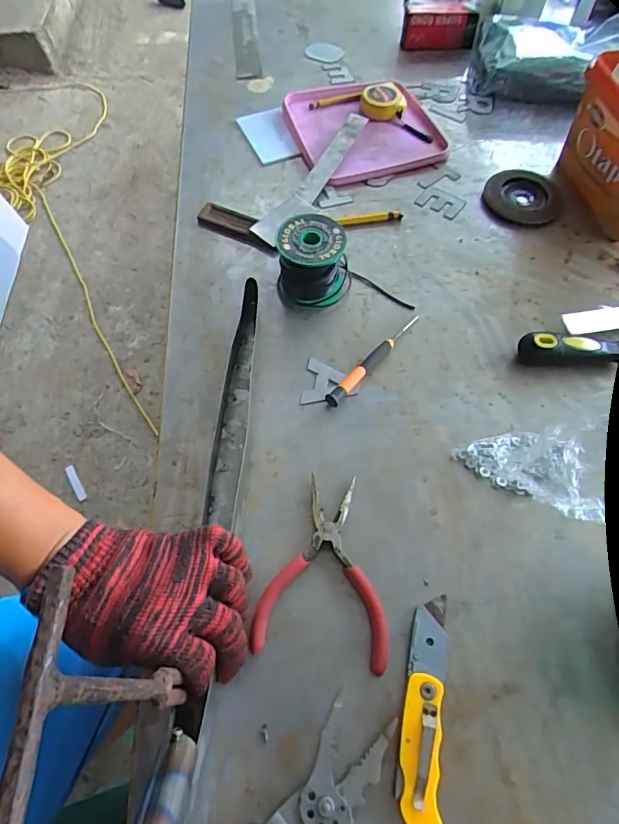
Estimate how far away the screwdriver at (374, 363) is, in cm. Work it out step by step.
Opposite edges: (327, 405), (418, 315)
True span parallel to the image plane ≈ 12.7 cm
Span in pixels = √((418 - 327)² + (405 - 315)²) = 128 px
Focal length ≈ 490 px
Distance from the camera = focal length · true span / span in pixels = 490 · 12.7 / 128 = 48.6 cm
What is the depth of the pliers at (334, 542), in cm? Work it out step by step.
Opposite edges: (312, 474), (381, 675)
True span parallel to the image plane ≈ 17.1 cm
Span in pixels = √((381 - 312)² + (675 - 474)²) = 213 px
Distance from the camera = focal length · true span / span in pixels = 490 · 17.1 / 213 = 39.3 cm
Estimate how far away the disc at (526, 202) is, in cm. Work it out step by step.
Opposite edges: (481, 198), (561, 198)
True span parallel to the image plane ≈ 10.1 cm
Span in pixels = 561 - 481 = 80 px
Distance from the camera = focal length · true span / span in pixels = 490 · 10.1 / 80 = 61.9 cm
